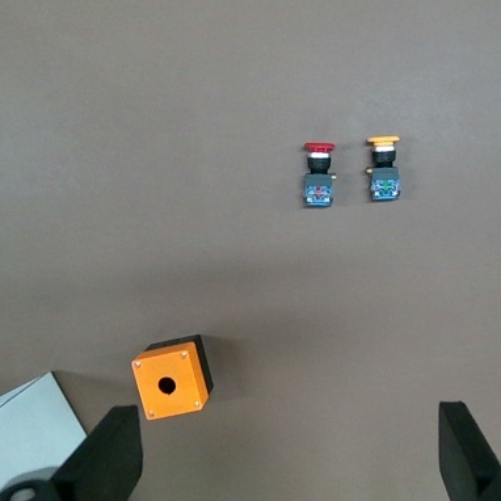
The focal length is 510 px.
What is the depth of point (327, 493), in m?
0.693
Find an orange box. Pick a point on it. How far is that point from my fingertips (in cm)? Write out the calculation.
Where the fingertips would meet: pixel (289, 412), depth ≈ 16.4 cm
Orange box: pixel (172, 375), depth ≈ 61.1 cm
Forward = object depth − fingertip depth = 61.1 − 16.4 = 44.7 cm
Right of the fingertips ≈ -17.1 cm
Down from the fingertips ≈ 11.9 cm
Straight-line distance = √(forward² + right² + down²) = √(44.7² + (-17.1)² + 11.9²) = 49.3 cm
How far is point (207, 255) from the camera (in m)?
0.659
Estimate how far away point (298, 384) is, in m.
0.676
